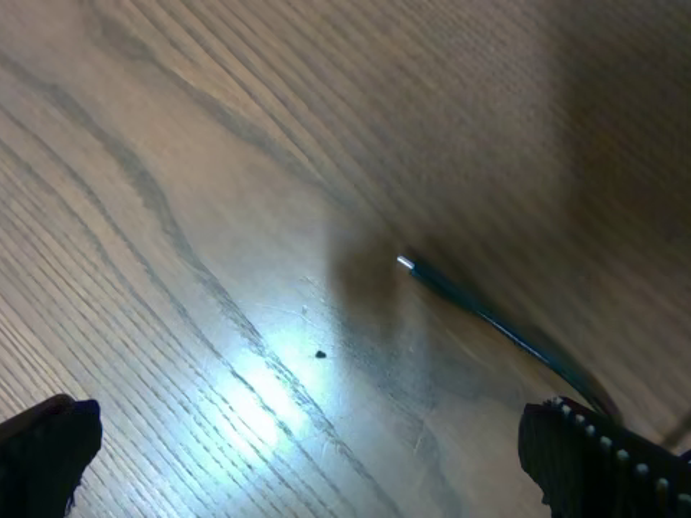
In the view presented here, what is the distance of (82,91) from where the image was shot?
21.1 centimetres

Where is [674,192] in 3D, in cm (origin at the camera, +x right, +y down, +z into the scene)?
(12.0, -2.4, 17.9)

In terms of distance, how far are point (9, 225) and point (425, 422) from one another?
0.214 meters

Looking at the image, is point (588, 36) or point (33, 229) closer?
point (588, 36)

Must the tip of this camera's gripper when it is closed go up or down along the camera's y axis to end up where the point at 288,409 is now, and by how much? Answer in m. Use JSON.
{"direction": "down", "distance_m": 0.030}

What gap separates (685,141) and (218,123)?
18.2cm

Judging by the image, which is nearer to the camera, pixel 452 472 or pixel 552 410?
pixel 552 410

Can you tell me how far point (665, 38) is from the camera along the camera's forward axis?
0.590 feet

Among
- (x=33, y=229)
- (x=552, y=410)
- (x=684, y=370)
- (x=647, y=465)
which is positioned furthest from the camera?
(x=33, y=229)

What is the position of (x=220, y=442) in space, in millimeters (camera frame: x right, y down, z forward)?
(-55, 80, 200)

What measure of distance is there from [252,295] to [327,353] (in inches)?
1.58

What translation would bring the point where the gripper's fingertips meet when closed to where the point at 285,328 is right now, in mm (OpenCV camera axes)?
(-18, -4, 102)

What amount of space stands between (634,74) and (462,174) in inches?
2.80

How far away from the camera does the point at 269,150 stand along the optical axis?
199 millimetres

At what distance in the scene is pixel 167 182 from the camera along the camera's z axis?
8.06 inches

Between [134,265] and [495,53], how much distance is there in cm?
17.7

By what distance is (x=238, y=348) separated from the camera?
199 mm

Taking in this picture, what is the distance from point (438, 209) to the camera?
190 mm

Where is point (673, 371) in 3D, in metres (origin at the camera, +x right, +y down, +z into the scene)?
(0.119, 0.041, 0.178)

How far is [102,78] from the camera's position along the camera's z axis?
0.688ft

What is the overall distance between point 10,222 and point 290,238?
0.141 metres

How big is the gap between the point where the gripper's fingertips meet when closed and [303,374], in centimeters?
10.3

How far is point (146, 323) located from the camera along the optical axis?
0.205 metres

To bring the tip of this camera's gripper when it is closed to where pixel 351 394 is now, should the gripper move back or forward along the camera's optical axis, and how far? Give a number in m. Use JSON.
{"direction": "forward", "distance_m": 0.098}

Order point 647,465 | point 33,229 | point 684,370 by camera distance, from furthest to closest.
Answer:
point 33,229 → point 684,370 → point 647,465

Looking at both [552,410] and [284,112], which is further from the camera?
[284,112]

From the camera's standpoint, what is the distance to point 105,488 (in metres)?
0.207
